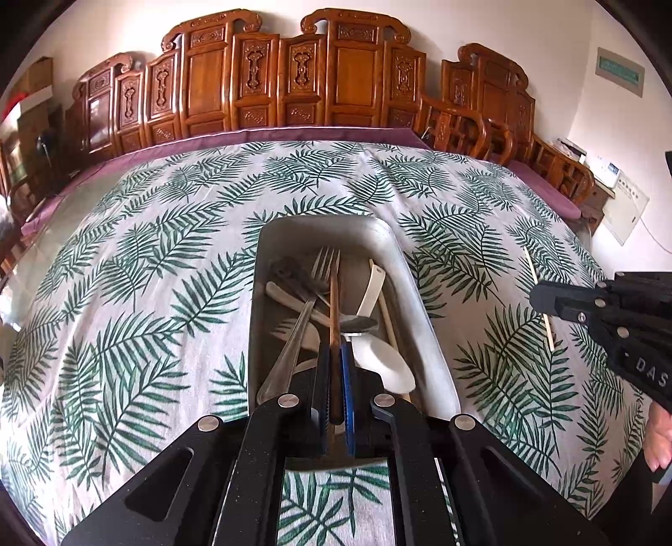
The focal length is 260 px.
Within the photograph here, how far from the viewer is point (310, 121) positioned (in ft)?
3.347

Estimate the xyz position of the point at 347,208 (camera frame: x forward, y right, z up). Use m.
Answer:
(0.350, 0.017, 0.109)

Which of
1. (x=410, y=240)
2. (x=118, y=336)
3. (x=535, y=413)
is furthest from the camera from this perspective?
(x=410, y=240)

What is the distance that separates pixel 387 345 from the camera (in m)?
0.183

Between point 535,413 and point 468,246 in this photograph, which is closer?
point 535,413

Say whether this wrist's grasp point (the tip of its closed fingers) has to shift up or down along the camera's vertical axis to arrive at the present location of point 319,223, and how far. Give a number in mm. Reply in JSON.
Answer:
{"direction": "up", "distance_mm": 95}

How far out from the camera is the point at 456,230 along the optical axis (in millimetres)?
338

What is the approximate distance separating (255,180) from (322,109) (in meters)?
0.869

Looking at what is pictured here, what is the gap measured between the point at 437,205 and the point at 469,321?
22.4cm

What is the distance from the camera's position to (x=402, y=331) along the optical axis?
213 mm

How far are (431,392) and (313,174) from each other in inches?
15.06

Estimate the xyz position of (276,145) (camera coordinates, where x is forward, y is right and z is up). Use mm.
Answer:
(507, -131, 313)

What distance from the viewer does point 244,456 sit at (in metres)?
0.053

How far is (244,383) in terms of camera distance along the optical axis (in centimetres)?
18.3

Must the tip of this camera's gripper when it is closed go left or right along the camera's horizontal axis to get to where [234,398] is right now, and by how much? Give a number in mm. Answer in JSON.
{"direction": "left", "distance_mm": 77}

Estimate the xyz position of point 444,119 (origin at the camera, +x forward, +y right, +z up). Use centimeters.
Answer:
(81.8, 43.8, 67.2)

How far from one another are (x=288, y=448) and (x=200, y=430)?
27mm

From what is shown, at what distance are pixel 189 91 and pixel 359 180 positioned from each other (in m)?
1.122

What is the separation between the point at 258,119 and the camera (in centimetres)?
97.9

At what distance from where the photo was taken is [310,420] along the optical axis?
0.075 m

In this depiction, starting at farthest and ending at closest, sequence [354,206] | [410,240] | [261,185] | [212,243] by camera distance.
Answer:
1. [261,185]
2. [354,206]
3. [410,240]
4. [212,243]

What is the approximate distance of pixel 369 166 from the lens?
45.8 cm

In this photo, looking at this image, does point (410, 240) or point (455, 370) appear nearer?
point (455, 370)

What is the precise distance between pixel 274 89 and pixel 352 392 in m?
1.261

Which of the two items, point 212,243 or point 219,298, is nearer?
point 219,298

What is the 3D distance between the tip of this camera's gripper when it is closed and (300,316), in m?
0.079

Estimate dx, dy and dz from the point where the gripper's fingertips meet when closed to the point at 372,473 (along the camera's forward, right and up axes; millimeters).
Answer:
(15, 26, -97)
